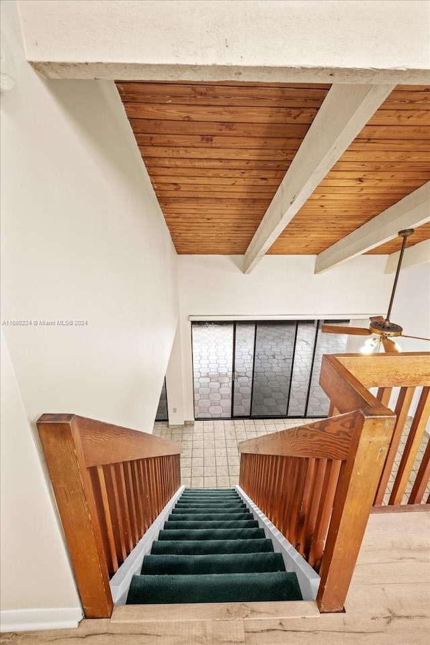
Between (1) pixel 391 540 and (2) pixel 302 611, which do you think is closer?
(2) pixel 302 611

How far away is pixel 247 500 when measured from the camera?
110 inches

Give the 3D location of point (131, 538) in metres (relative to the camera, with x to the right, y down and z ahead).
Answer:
(-0.41, 1.07, 1.37)

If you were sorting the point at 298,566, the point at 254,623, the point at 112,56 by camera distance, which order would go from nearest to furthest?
1. the point at 112,56
2. the point at 254,623
3. the point at 298,566

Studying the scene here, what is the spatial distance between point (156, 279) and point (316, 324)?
339 centimetres

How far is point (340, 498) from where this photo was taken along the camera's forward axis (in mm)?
792

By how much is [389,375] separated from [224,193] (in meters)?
2.04

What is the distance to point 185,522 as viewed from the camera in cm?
217

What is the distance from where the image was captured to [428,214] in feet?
8.01

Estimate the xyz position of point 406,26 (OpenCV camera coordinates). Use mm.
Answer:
(486, -753, 705)

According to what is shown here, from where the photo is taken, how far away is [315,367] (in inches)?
252

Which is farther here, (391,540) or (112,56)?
(391,540)

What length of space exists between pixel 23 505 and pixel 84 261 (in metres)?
0.78

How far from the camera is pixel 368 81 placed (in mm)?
790

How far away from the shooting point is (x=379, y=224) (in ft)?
10.1

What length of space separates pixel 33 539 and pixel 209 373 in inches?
252

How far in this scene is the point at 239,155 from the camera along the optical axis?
1947mm

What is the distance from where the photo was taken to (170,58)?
704 mm

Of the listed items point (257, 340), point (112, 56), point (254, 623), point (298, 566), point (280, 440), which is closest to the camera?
point (112, 56)

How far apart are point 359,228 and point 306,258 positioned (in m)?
1.19

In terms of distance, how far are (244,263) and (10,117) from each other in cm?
396

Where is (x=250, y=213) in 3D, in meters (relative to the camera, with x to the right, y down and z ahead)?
(0.37, -1.16, 2.93)

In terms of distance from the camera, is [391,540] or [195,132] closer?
[391,540]
